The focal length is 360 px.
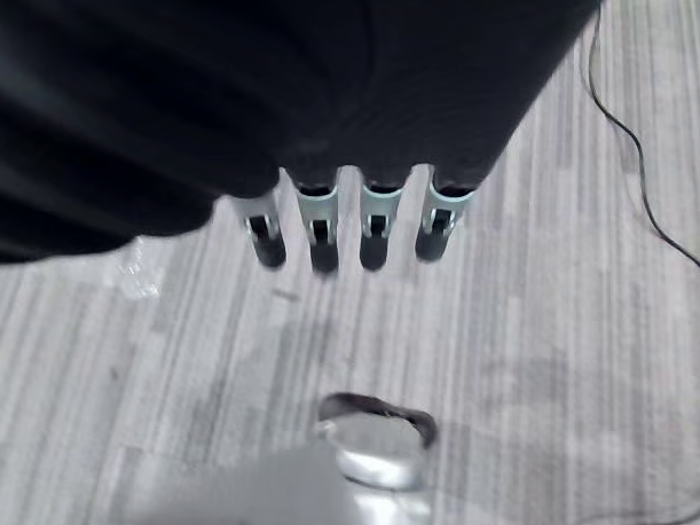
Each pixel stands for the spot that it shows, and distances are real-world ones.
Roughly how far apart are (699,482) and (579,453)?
0.161m

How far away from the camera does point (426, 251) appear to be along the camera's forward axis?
0.182m

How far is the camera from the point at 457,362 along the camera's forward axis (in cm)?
58.2

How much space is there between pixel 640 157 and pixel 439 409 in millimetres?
600

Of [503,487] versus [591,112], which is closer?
[503,487]

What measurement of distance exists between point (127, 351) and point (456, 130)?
0.703 m

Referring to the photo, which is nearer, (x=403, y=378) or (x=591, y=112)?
(x=403, y=378)

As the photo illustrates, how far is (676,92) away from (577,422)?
66.2cm

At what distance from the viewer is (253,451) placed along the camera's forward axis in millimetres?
546

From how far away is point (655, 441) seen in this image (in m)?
0.521

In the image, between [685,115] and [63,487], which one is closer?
[63,487]

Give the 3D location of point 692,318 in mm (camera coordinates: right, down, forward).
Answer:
(525, 86, 567)

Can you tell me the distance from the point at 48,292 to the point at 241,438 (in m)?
0.479

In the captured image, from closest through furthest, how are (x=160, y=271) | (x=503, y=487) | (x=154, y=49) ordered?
(x=154, y=49) → (x=503, y=487) → (x=160, y=271)

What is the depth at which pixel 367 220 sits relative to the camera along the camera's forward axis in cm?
16.6

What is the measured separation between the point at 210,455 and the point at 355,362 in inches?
10.84

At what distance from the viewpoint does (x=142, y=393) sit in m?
0.596

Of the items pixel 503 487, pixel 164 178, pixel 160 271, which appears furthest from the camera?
pixel 160 271

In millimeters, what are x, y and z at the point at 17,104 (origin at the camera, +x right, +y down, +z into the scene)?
(-69, -33, 74)

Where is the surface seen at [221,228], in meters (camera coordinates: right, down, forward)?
(-0.233, -0.061, 0.653)

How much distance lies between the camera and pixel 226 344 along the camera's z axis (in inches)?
23.61

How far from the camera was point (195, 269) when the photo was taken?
641mm

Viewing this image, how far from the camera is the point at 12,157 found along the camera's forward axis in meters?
0.082
